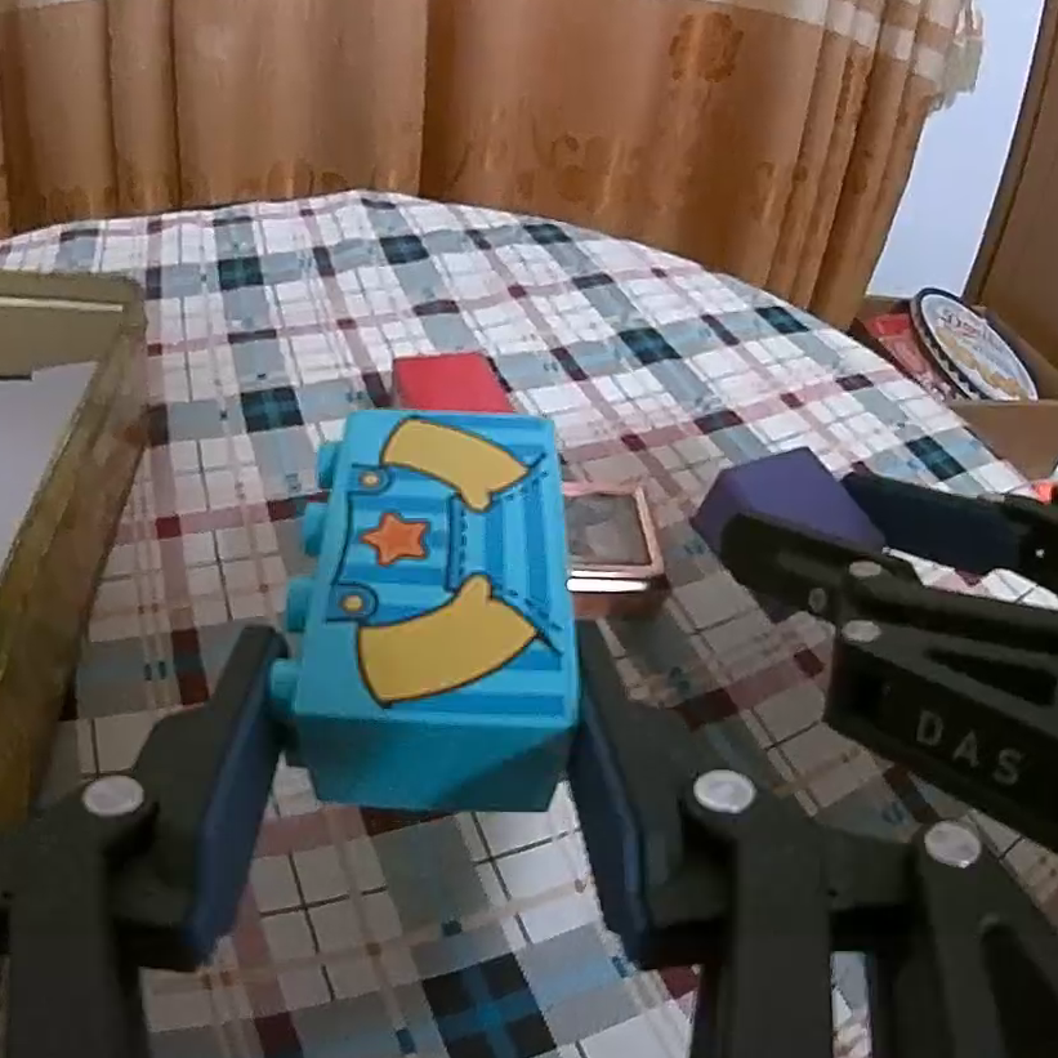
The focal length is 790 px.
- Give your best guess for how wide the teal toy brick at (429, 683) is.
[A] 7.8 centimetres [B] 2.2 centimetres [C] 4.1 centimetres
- C
